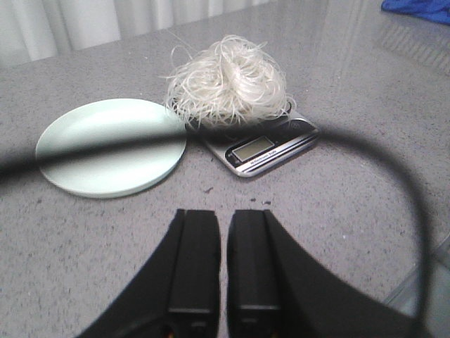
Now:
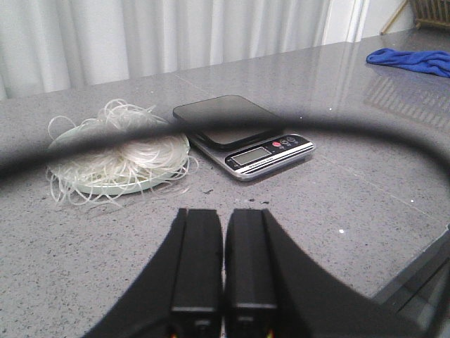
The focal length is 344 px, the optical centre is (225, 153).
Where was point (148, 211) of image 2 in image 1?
[146, 215]
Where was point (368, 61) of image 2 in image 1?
[383, 8]
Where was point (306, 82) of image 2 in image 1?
[314, 39]
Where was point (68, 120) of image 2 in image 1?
[58, 98]
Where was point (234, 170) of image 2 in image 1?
[235, 168]
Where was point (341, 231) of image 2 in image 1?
[344, 236]
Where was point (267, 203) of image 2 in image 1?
[269, 203]
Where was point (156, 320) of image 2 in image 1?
on the gripper
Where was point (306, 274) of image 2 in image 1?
on the gripper
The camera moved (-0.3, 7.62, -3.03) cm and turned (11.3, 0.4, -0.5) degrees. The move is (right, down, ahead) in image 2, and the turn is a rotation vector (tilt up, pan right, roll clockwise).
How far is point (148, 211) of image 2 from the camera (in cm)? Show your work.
Same point in image 1: (146, 215)
Lens distortion: small
Corrected for the turn = (146, 215) rotated by (-11.3, -0.4, 0.5) degrees = (138, 288)
Parallax in y = 288 - 211 = 77 px
Pixels from centre = 288 - 153 = 135 px
Depth = (focal length * move down - pixels from centre * move ahead) / parallax = (344 * 7.62 - 135 * (-3.03)) / 77 = (2621.28 - (-409.05)) / 77 = 3030.33 / 77 = 39.4 cm
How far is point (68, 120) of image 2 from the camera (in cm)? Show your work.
Same point in image 1: (58, 98)
Lens distortion: small
Corrected for the turn = (58, 98) rotated by (-11.3, -0.4, 0.5) degrees = (57, 165)
Parallax in y = 165 - 120 = 45 px
Pixels from centre = 165 - 153 = 12 px
Depth = (focal length * move down - pixels from centre * move ahead) / parallax = (344 * 7.62 - 12 * (-3.03)) / 45 = (2621.28 - (-36.36)) / 45 = 2657.64 / 45 = 59.1 cm
